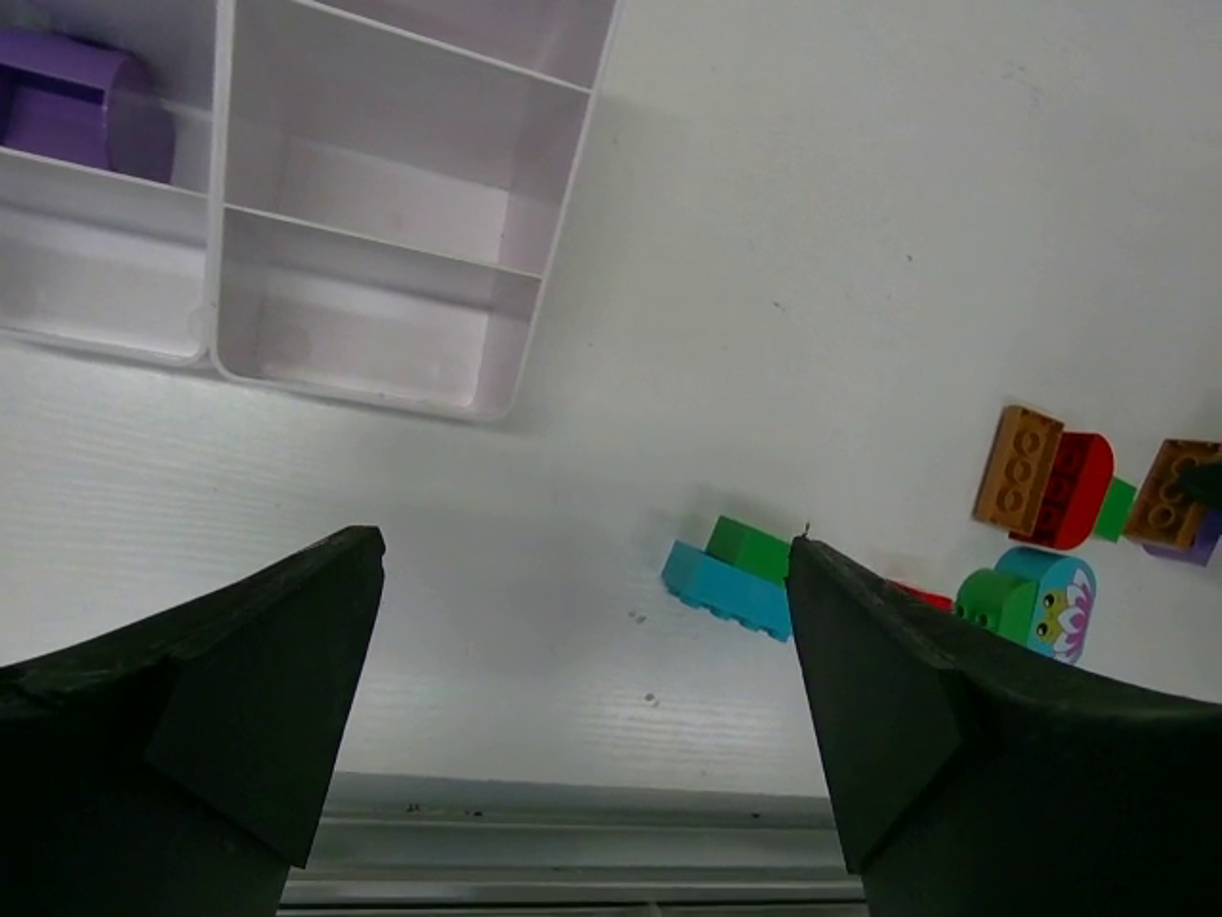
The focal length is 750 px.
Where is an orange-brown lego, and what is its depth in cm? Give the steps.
Location: (1024, 447)
Endpoints: (1002, 527), (1036, 411)
Span in the image = √((1036 − 1002)² + (527 − 411)²) = 121 px
Real span ≈ 6.4 cm
Distance = focal length × real span / span in the image = 750 × 6.4 / 121 = 39.7 cm
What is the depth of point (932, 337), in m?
0.38
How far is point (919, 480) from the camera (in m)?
0.39
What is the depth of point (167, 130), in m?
0.27
